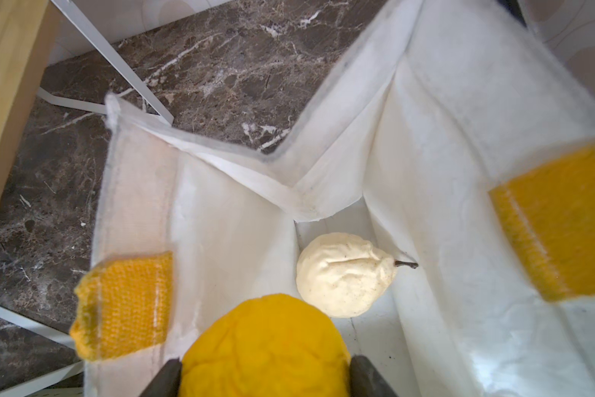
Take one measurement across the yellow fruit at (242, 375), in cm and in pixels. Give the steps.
Physical size ≈ 5.3 cm
Opposite edges: (182, 375), (348, 375)
Apparent size = 348 − 182 = 166 px
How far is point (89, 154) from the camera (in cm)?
35.0
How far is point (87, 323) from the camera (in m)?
0.10
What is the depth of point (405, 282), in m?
0.22
